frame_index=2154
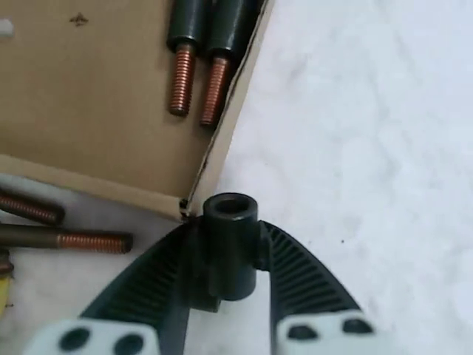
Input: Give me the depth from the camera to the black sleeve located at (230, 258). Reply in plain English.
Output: Measured from the camera, the black sleeve located at (230, 258) is 11.9 cm away.
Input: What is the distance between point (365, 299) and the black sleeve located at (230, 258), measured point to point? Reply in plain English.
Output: The straight-line distance between point (365, 299) and the black sleeve located at (230, 258) is 8.1 cm.
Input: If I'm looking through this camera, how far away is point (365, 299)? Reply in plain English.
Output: Measured from the camera, point (365, 299) is 16.0 cm away.
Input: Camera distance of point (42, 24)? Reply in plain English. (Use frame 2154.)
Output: The distance from the camera to point (42, 24) is 20.3 cm.
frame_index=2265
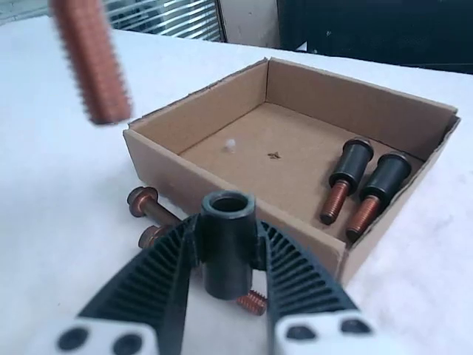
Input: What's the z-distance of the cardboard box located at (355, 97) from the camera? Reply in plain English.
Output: In camera coordinates, the cardboard box located at (355, 97) has a depth of 27.4 cm.
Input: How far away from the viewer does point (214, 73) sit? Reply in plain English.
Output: The z-distance from the camera to point (214, 73) is 45.2 cm.
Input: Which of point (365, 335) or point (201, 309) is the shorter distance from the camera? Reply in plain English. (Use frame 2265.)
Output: Between point (365, 335) and point (201, 309), the one closer to the camera is point (365, 335).
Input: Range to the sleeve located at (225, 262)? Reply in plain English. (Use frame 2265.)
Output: Looking through the camera, the sleeve located at (225, 262) is about 12.1 cm away.
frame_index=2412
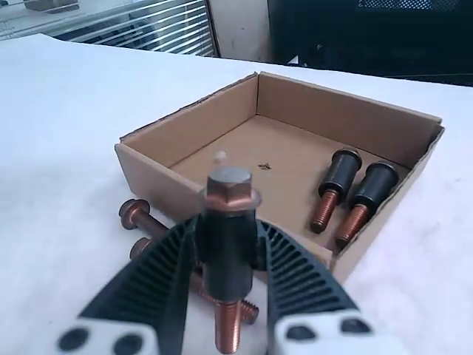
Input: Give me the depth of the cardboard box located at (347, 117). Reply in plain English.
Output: The camera sees the cardboard box located at (347, 117) at a depth of 29.9 cm.
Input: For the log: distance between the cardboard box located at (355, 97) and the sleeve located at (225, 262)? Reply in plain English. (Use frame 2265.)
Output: The segment joining the cardboard box located at (355, 97) and the sleeve located at (225, 262) has a length of 20.6 cm.
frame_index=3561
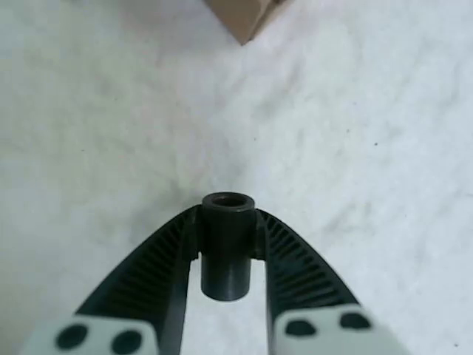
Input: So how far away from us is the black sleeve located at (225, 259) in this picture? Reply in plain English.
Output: In camera coordinates, the black sleeve located at (225, 259) has a depth of 11.8 cm.
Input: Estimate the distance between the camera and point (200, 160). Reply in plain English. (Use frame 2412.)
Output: The depth of point (200, 160) is 31.0 cm.
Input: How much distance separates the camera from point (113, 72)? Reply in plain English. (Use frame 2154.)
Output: The camera depth at point (113, 72) is 19.4 cm.
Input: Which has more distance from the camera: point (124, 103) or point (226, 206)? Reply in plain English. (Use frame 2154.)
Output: Measured from the camera, the farther of point (226, 206) and point (124, 103) is point (124, 103).
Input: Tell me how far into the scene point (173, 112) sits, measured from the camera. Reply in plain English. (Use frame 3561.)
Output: The range from the camera to point (173, 112) is 13.6 cm.
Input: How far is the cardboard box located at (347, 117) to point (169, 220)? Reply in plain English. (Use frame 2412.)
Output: The straight-line distance between the cardboard box located at (347, 117) and point (169, 220) is 17.8 cm.
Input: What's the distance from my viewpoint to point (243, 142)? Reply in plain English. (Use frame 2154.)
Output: Point (243, 142) has a depth from the camera of 17.9 cm.
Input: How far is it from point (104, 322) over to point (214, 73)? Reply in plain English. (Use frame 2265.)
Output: The vector from point (104, 322) to point (214, 73) has a length of 40.8 cm.
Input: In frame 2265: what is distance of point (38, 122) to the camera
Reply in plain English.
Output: Seen from the camera, point (38, 122) lies at a depth of 35.9 cm.
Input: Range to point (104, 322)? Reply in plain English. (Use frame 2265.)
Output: The distance between the lens and point (104, 322) is 8.0 cm.
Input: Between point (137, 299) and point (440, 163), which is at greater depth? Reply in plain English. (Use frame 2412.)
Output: Of point (137, 299) and point (440, 163), the one sitting further away is point (440, 163).
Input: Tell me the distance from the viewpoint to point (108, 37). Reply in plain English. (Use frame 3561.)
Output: The photo places point (108, 37) at a depth of 13.2 cm.
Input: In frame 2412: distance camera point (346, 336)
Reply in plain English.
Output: The camera is separated from point (346, 336) by 7.6 cm.
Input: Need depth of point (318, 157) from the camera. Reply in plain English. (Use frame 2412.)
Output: Along the camera's viewing axis, point (318, 157) is 30.2 cm out.
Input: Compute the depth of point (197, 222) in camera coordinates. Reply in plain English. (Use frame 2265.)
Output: The range from the camera to point (197, 222) is 12.2 cm.
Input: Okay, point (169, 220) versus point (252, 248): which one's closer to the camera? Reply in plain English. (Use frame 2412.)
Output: Of point (169, 220) and point (252, 248), the lower depth value goes to point (252, 248).
